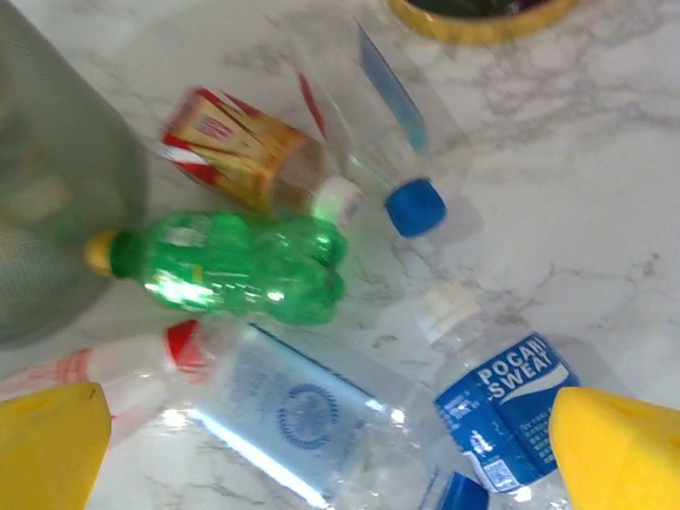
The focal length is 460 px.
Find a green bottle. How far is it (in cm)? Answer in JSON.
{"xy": [203, 262], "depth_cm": 25.0}
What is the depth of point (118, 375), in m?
0.26
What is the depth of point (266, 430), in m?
0.21
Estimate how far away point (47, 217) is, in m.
0.27
